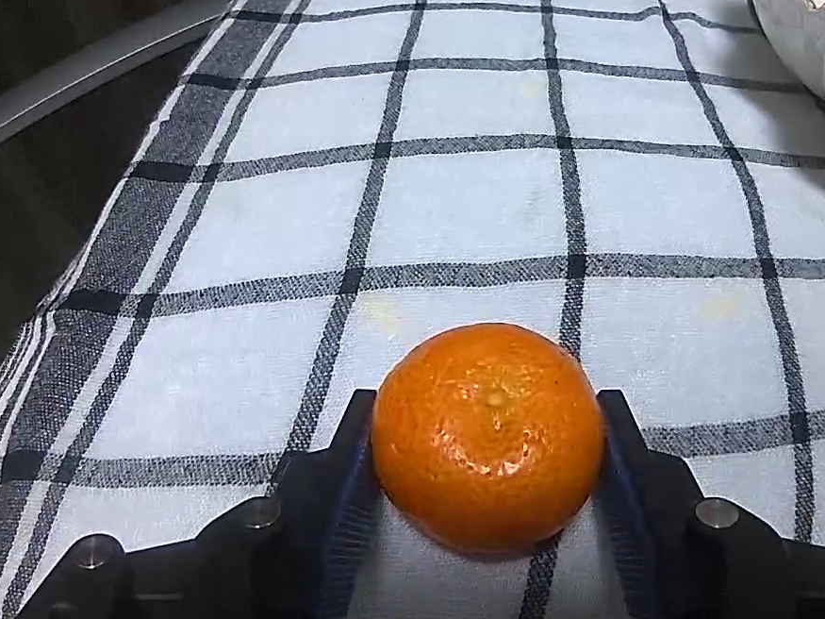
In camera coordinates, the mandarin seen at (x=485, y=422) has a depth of 93 mm.
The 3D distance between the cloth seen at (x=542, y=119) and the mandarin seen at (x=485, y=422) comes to 134 mm.
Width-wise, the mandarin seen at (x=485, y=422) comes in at 42 mm.
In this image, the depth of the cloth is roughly 201 mm.
